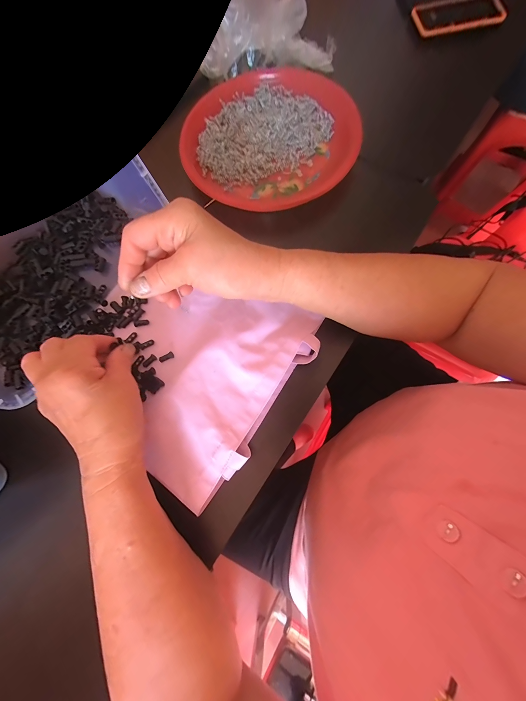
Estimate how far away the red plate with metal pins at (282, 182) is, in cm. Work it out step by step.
Edges: (179, 139), (363, 139)
Actual size ≈ 25.1 cm
Apparent size = 363 − 179 = 184 px
Focal length ≈ 260 px
Depth = focal length × actual size / apparent size = 260 × 25.1 / 184 = 35.5 cm
